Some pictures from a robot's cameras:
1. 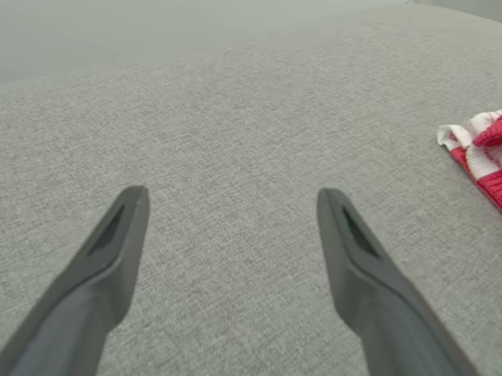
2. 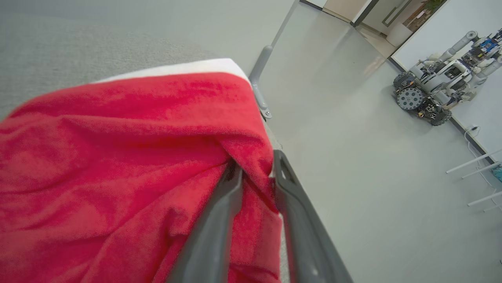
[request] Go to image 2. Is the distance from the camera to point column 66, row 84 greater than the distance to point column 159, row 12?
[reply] No.
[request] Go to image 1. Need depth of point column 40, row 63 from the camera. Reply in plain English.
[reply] The z-distance from the camera to point column 40, row 63 is 57.2cm.
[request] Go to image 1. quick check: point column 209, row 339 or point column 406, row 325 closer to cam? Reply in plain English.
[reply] Measured from the camera, the closer of point column 209, row 339 and point column 406, row 325 is point column 406, row 325.
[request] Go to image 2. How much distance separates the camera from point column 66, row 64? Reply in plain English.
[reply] The photo places point column 66, row 64 at a depth of 17.0cm.
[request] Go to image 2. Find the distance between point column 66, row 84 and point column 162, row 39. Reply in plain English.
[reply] distance from point column 66, row 84 to point column 162, row 39 is roughly 14.7cm
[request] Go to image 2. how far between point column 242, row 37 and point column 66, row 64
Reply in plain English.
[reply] The distance from point column 242, row 37 to point column 66, row 64 is 57.4cm.
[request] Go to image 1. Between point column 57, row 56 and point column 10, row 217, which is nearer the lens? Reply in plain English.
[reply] Comparing how far point column 10, row 217 and point column 57, row 56 are from the camera, the nearer is point column 10, row 217.
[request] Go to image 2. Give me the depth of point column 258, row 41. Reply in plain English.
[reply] From the lens, point column 258, row 41 is about 69.4cm away.
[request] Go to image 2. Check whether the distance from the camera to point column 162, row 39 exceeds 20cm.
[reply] Yes.
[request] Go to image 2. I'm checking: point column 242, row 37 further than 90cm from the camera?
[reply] No.
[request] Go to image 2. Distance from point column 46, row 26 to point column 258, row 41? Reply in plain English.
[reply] Point column 258, row 41 and point column 46, row 26 sit about 61.1cm from each other.
